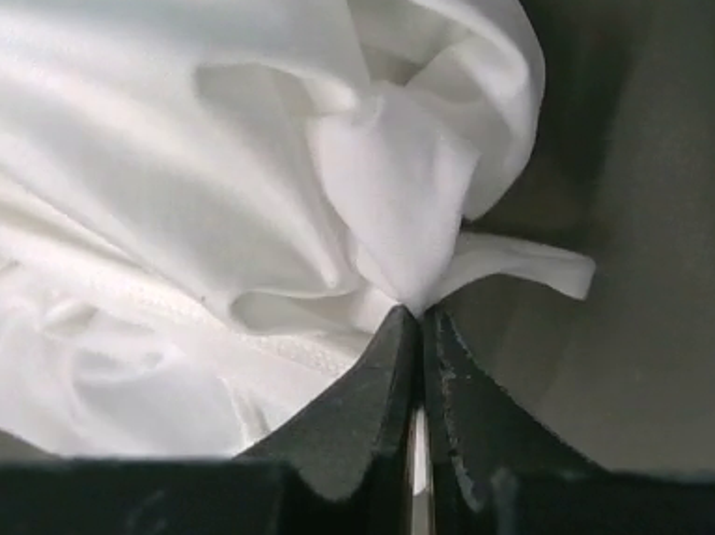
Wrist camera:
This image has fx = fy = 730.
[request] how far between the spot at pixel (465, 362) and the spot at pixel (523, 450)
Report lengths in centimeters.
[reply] 3.2 cm
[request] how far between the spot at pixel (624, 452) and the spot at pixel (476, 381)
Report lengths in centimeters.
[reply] 8.8 cm
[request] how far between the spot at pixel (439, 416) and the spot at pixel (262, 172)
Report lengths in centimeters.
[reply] 6.4 cm
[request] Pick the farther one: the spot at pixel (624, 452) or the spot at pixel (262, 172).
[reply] the spot at pixel (624, 452)
